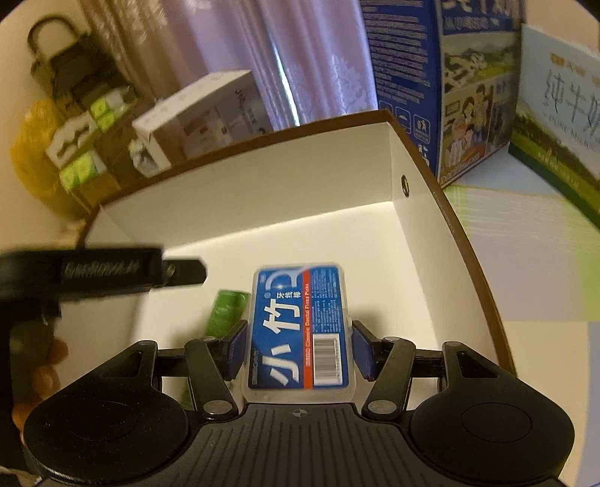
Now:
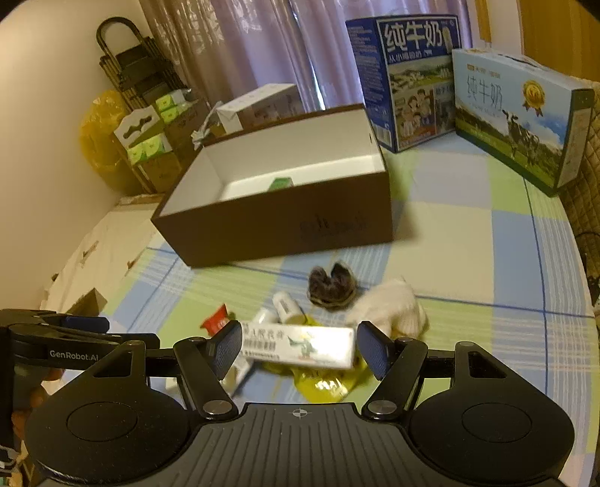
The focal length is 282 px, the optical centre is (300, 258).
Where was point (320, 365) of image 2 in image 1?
out of view
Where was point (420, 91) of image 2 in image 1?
[480, 88]
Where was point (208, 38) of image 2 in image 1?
[149, 25]
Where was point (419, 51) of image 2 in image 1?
[485, 18]
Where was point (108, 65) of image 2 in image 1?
[40, 72]
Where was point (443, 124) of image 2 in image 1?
[495, 139]
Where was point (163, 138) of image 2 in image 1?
[94, 156]
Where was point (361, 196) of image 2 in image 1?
hidden
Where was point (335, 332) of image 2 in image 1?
out of view
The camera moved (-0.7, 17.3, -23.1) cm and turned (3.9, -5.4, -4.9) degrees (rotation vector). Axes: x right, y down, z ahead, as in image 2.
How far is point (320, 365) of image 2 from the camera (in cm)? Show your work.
Same point in image 1: out of view, so can't triangulate
Estimated depth ≈ 24.7 cm
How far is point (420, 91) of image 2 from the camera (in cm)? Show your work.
Same point in image 1: (480, 88)
Lens distortion: too large to triangulate
Estimated depth ≈ 43.3 cm
